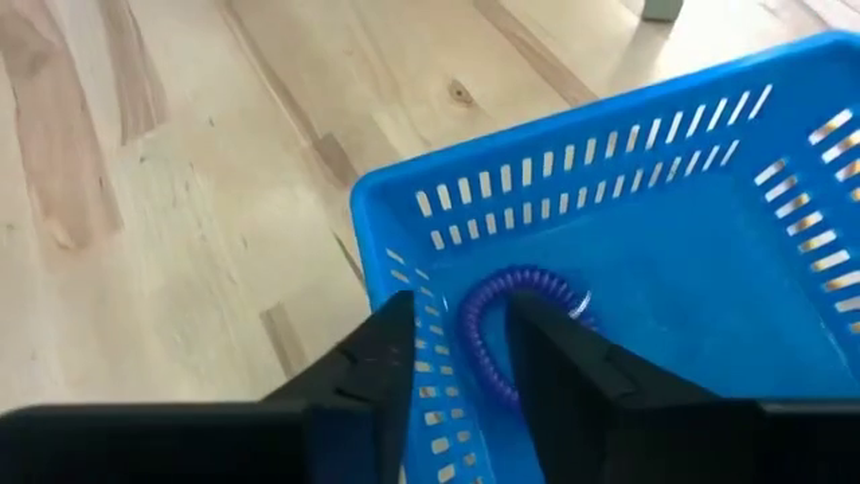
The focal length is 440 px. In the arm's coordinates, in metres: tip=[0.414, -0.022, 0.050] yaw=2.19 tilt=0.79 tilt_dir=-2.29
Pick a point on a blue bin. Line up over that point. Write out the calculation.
Blue bin: pixel (645, 230)
Where the gripper would land: (490, 349)
Offset right in the image ≈ 0.062 m
Offset up in the image ≈ 0.044 m
Image right, in the arm's axes = (cos(yaw), sin(yaw)) = (cos(2.19), sin(2.19)) = (-0.580, 0.814)
Image up, in the arm's axes = (-sin(yaw), cos(yaw)) = (-0.814, -0.580)
Move = offset right × image right + offset up × image up = 0.062 × (-0.580, 0.814) + 0.044 × (-0.814, -0.580) = (-0.072, 0.025) m
Goal = tip + move = (0.414, -0.022) + (-0.072, 0.025) = (0.342, 0.003) m
Distance to move = √((-0.072)² + 0.025²) = 0.076 m
Lined up before moving (within 0.02 m)? 0.076 ≥ 0.02, so no
